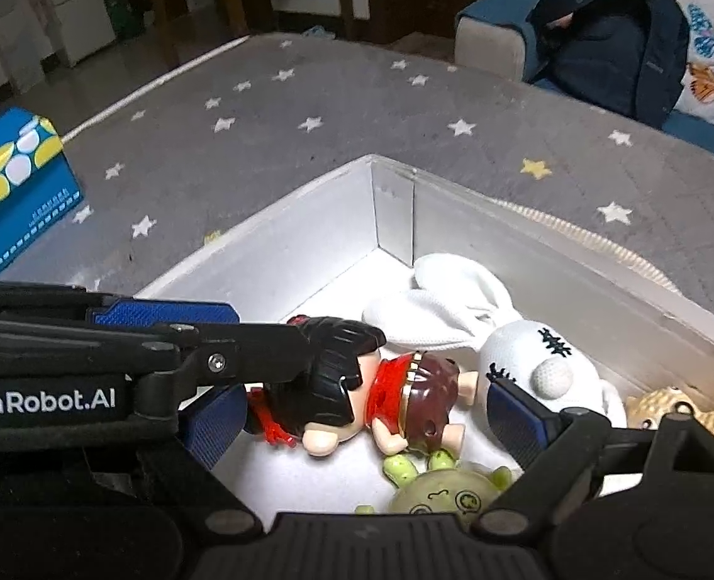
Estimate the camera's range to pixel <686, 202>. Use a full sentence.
The camera sees pixel <686, 202> at a depth of 29.7 cm.

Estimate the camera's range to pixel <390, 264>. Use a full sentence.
The camera sees pixel <390, 264> at a depth of 28.6 cm.

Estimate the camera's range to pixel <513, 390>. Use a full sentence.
The camera sees pixel <513, 390> at a depth of 12.1 cm.

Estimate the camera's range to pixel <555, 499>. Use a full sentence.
The camera sees pixel <555, 499> at a depth of 6.1 cm.

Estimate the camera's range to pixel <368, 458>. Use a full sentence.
The camera sees pixel <368, 458> at a depth of 20.6 cm.

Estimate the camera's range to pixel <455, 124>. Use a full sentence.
The camera sees pixel <455, 124> at a depth of 39.5 cm.

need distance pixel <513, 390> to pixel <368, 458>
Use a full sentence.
Measured in 3D, the distance from pixel <513, 390> to pixel <368, 458> is 10.6 cm.

